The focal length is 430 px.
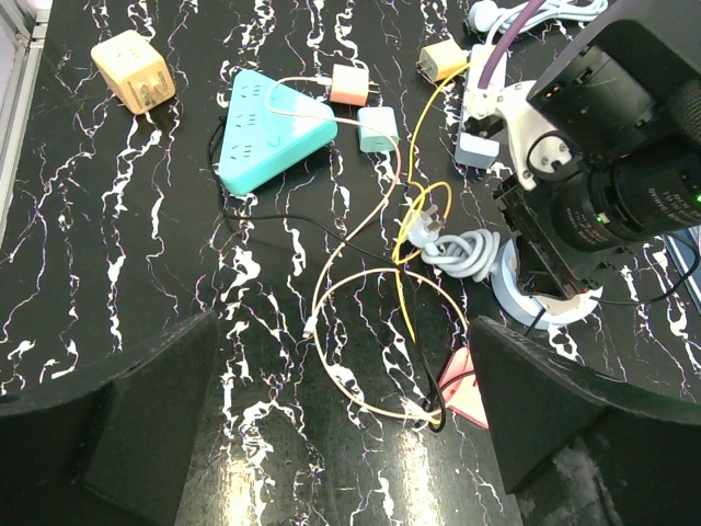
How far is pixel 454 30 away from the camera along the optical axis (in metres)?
0.582

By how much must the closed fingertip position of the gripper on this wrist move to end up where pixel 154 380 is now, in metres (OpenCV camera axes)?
(-0.043, 0.007, -0.053)

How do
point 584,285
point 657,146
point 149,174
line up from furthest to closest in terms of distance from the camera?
point 149,174 → point 584,285 → point 657,146

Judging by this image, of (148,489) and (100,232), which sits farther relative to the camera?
(100,232)

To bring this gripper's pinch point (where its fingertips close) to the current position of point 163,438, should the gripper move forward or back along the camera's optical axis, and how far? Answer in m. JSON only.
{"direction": "back", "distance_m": 0.047}

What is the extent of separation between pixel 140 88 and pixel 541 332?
0.490 m

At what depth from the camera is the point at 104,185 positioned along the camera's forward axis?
44.9cm

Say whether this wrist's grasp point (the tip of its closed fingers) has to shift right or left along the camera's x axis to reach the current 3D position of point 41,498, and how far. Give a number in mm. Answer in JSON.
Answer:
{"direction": "left", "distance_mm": 45}

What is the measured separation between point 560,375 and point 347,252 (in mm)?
351

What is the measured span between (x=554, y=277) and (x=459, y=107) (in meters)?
0.295

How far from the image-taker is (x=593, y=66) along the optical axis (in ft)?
0.643

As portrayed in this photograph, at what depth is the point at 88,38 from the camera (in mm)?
531

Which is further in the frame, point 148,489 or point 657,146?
point 657,146

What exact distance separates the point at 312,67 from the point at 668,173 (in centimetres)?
43.7

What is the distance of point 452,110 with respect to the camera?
1.715 ft

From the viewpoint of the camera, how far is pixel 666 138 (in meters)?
0.206

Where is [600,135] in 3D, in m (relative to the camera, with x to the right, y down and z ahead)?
(0.126, -0.067, 0.214)

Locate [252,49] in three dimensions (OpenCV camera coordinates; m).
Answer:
(-0.127, -0.278, 0.542)

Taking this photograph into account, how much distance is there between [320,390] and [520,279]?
8.05 inches

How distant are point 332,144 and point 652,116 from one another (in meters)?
0.342

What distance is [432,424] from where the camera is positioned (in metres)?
0.375

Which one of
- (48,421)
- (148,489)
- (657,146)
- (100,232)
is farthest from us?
(100,232)

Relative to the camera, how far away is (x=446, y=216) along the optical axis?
0.461 meters

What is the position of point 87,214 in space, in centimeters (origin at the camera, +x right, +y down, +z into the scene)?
(-27.2, -5.4, 43.4)

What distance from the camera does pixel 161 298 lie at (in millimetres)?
405

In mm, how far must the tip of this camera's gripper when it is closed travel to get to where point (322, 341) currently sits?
256

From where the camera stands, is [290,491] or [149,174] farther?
[149,174]
